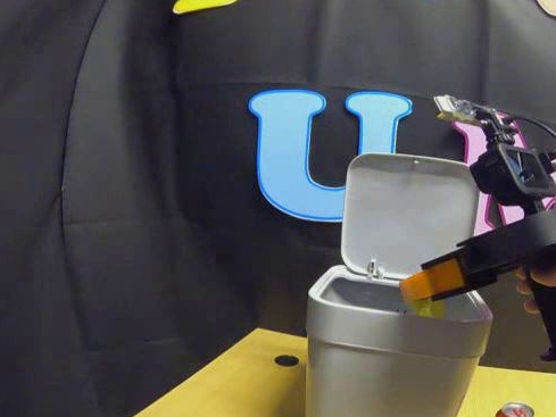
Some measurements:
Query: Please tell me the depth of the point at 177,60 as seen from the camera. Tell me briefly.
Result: It's about 0.819 m away.
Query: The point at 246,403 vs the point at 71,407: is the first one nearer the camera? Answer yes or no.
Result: yes
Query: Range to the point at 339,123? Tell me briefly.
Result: I'd estimate 0.720 m.
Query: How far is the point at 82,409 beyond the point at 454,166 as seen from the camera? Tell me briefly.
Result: Just about 0.229 m.
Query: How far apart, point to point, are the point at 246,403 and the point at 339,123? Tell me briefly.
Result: About 0.642 m, straight-line.
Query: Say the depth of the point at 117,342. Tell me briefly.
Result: The point at 117,342 sits about 0.805 m away.
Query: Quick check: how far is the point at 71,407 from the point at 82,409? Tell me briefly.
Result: Roughly 0.038 m in a straight line.
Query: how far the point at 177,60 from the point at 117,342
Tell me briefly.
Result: About 0.807 m apart.
